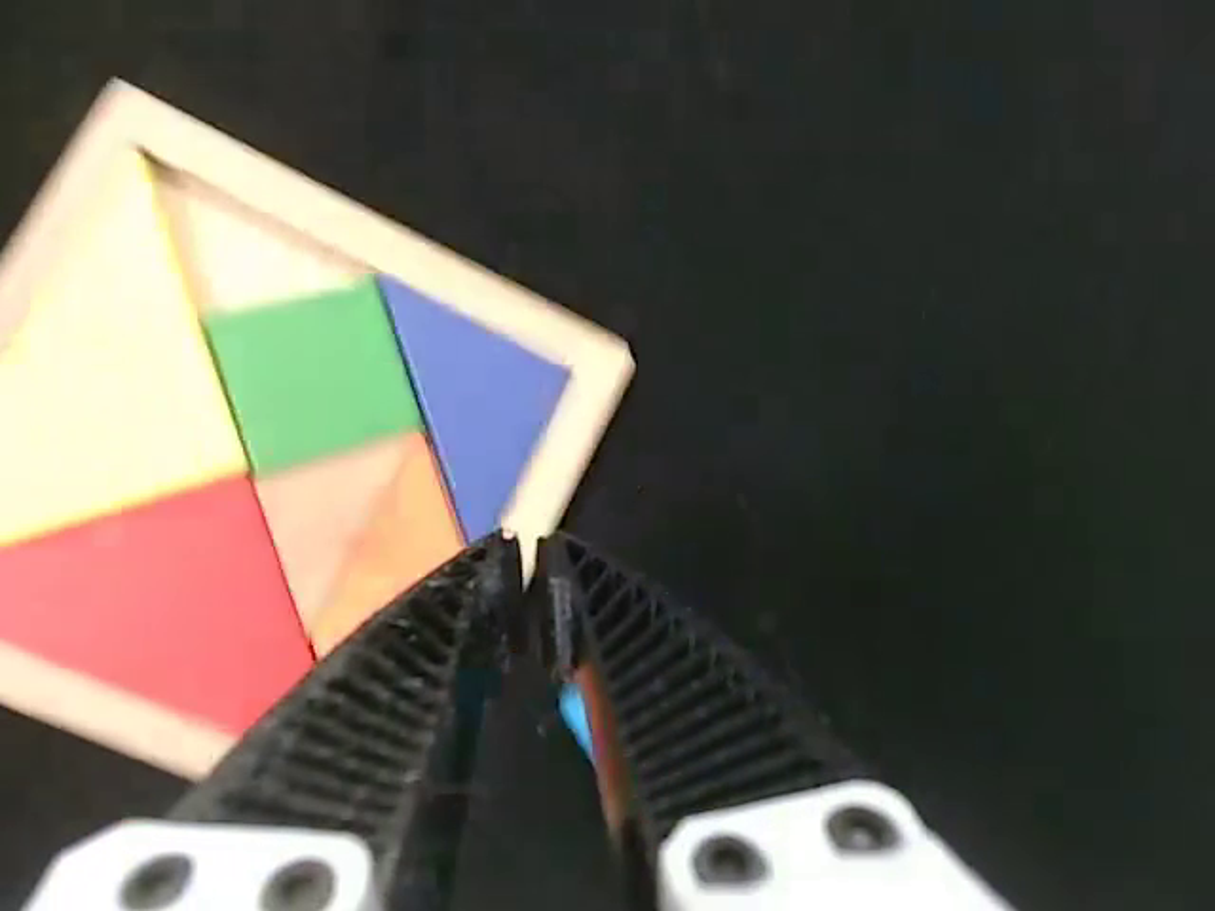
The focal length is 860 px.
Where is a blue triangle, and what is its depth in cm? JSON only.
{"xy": [485, 399], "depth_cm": 19.2}
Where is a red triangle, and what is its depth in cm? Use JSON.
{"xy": [154, 608], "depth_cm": 17.5}
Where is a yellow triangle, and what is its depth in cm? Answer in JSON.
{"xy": [86, 399], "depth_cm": 17.3}
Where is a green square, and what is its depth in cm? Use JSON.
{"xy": [314, 371], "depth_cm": 18.7}
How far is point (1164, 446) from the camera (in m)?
0.236
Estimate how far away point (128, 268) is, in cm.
17.6
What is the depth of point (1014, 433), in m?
0.225
